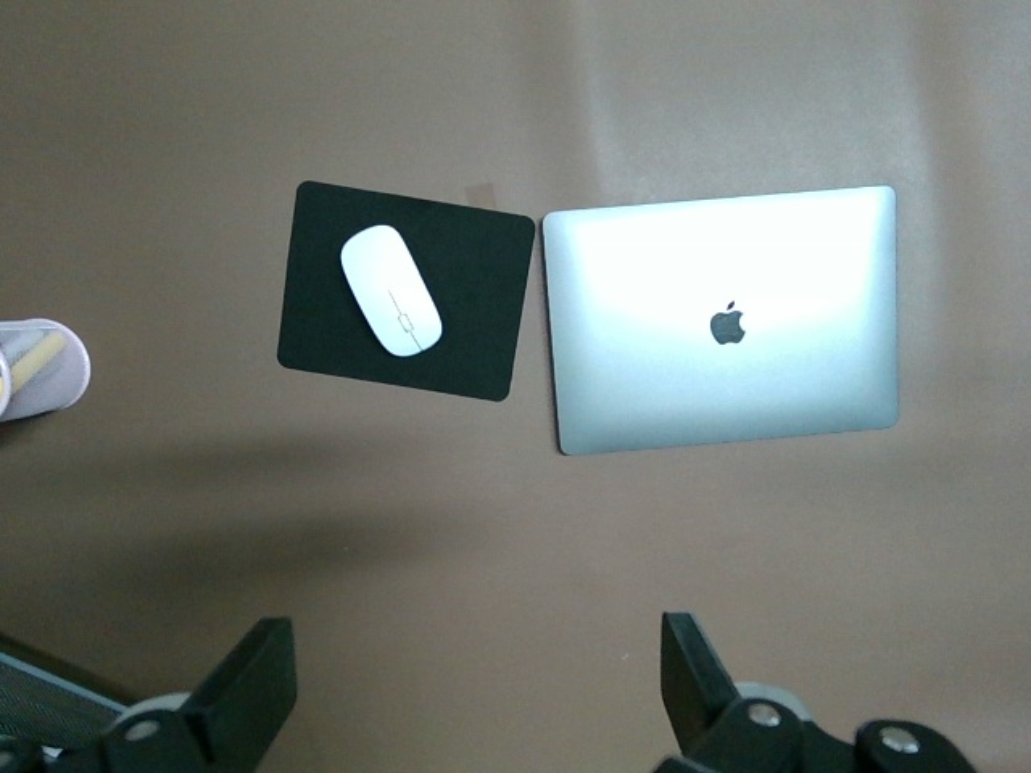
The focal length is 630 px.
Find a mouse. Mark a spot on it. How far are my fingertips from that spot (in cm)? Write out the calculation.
Where the fingertips would meet: at (481, 629), depth ≈ 16.4 cm
Mouse: at (380, 272), depth ≈ 51.7 cm
Ahead = object depth − fingertip depth = 51.7 − 16.4 = 35.3 cm
Right of the fingertips ≈ -10.5 cm
Down from the fingertips ≈ -16.2 cm
Straight-line distance = √(ahead² + right² + down²) = √(35.3² + (-10.5)² + (-16.2)²) = 40.2 cm
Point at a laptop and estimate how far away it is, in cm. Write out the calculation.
Location: (720, 321)
Edges: (551, 334), (895, 307)
Size in pixels = √((895 − 551)² + (334 − 307)²) = 345 px
True size ≈ 30.1 cm
Distance = focal length × true size / size in pixels = 630 × 30.1 / 345 = 55.0 cm
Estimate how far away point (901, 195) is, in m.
0.532
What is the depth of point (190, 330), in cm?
54.3
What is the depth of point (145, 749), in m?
0.099
